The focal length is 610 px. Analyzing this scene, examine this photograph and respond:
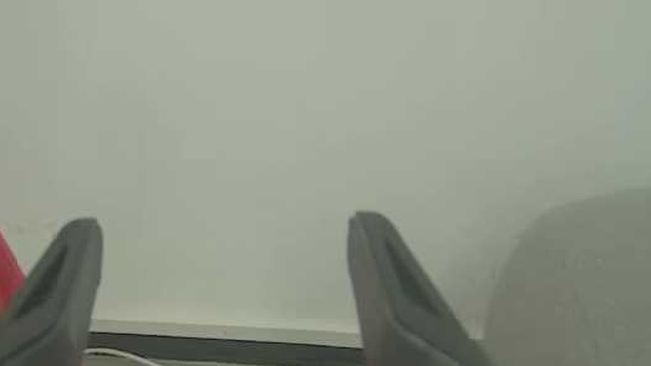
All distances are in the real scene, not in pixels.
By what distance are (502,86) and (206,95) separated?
0.945 ft

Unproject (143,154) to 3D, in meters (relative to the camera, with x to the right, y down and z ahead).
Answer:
(-0.208, -0.030, 0.678)

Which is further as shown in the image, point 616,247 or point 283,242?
point 283,242

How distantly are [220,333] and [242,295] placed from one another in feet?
0.220

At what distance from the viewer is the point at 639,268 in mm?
420

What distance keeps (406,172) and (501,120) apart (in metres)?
0.105

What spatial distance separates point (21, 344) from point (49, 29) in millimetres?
613

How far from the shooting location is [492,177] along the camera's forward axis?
0.657 metres

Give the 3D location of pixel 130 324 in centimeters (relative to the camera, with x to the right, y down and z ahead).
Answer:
(-26.6, 19.3, 81.8)

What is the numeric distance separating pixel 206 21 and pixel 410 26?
7.67 inches

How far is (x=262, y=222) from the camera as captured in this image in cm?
71.4

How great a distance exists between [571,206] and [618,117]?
0.147m

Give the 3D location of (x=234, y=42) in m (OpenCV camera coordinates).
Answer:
(-0.091, -0.139, 0.598)

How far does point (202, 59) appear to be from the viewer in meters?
0.609

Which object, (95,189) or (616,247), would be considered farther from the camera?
(95,189)

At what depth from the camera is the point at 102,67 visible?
2.046ft

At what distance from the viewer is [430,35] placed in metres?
0.581

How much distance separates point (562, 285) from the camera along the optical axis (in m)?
0.435

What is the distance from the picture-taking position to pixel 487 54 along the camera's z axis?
1.924 feet

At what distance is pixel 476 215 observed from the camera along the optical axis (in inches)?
26.92
